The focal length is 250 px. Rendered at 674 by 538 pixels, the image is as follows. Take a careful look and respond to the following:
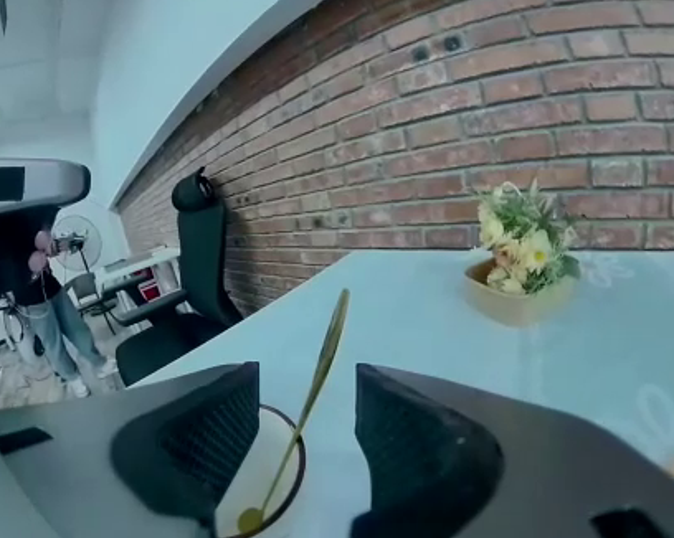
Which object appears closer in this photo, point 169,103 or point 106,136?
point 169,103

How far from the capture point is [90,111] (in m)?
2.129

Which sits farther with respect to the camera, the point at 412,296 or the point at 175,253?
the point at 175,253

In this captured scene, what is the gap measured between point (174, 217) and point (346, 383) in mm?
1711

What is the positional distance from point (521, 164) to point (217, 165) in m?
1.081

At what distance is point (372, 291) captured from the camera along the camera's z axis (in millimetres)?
461

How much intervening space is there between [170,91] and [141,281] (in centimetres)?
90.6

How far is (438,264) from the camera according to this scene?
50.3cm

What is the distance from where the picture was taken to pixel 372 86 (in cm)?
49.8

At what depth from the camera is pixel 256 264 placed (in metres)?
1.037

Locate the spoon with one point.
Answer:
(316,386)

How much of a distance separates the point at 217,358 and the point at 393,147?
559 millimetres

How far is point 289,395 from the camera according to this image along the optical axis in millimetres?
268

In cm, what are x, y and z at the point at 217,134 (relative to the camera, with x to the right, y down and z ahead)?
(-50.2, -56.8, 88.5)

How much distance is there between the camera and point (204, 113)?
0.883 metres

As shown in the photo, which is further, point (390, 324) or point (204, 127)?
point (204, 127)

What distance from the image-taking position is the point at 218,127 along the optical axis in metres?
0.861

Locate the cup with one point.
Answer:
(263, 490)

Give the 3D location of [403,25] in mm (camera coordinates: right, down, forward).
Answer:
(164, -523, 395)
